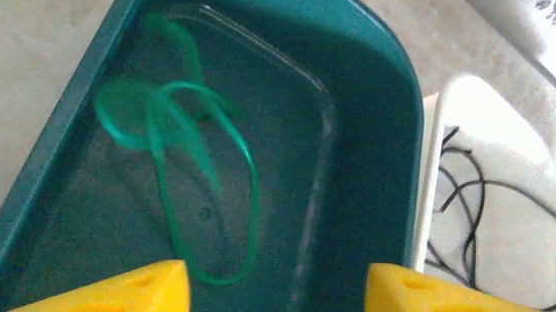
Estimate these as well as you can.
Determine how far the end effector tips are from the teal bin at (367,153).
15.6cm

